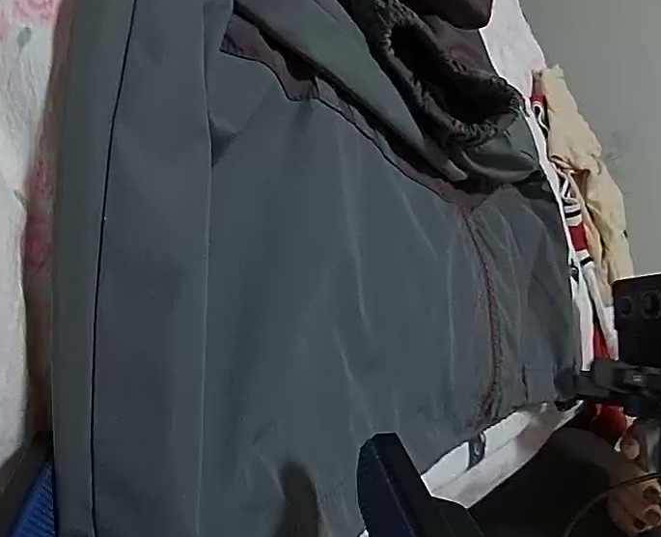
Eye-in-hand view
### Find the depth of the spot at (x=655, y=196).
Around 1368 mm.

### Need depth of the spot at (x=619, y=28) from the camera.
Looks like 1446 mm.

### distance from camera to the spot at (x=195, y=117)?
I'd estimate 120 mm.

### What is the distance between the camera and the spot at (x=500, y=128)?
That's 234 mm.

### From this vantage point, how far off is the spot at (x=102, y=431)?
97 mm from the camera.

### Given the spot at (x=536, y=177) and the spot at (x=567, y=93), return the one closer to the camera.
Going with the spot at (x=536, y=177).

